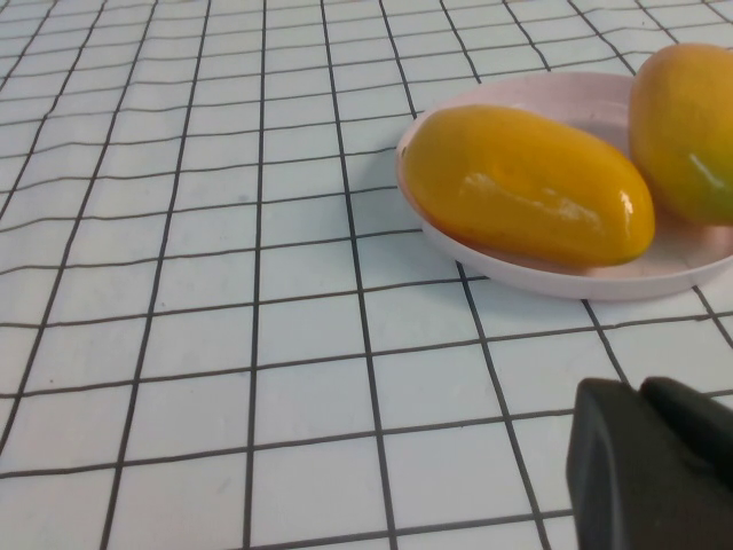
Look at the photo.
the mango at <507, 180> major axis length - 115 mm
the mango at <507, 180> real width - 63 mm
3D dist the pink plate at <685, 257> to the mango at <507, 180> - 91 mm
